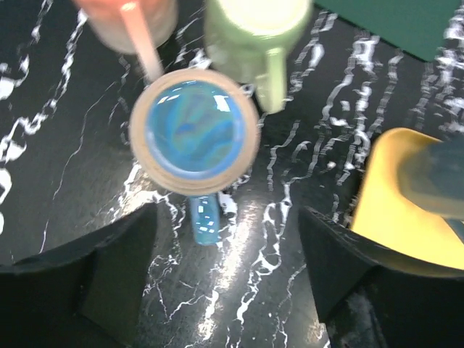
Is the gripper more to the left than the yellow tray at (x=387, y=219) is? Yes.
How far in front of the end effector tip, along its axis, is the yellow tray? Round it. Tell me briefly. Close to 9 cm.
